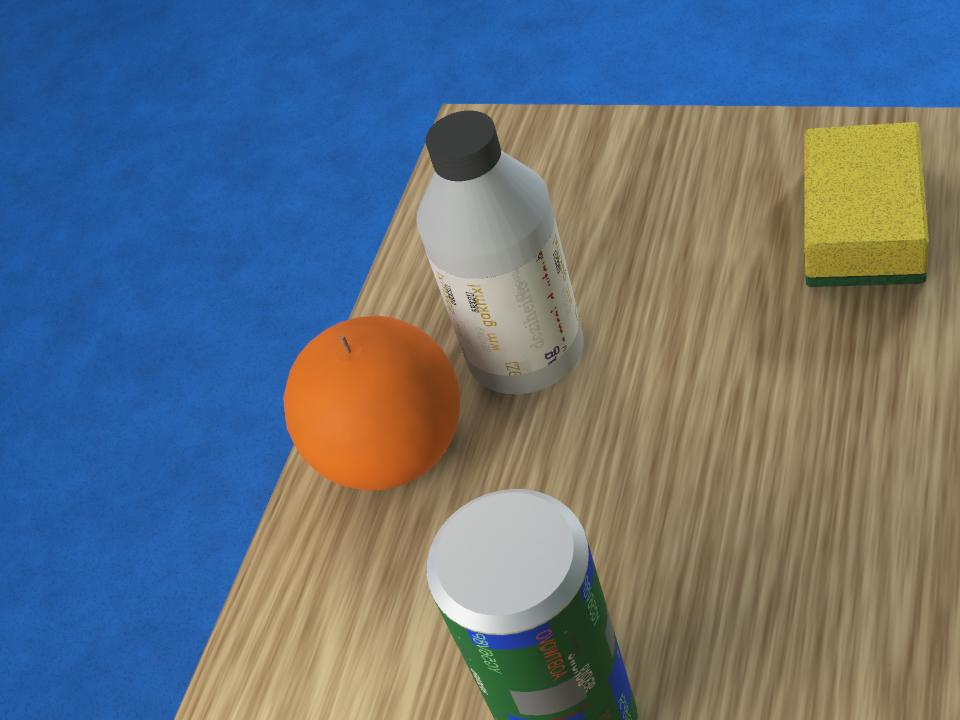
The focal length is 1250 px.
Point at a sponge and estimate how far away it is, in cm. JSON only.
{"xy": [864, 206], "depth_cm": 60.1}
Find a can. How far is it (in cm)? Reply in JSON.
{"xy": [529, 609], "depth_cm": 38.4}
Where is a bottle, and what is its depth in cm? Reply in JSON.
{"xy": [497, 259], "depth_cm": 54.1}
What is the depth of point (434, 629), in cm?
54.0
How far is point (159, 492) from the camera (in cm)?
147.3
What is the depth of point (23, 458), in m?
1.557
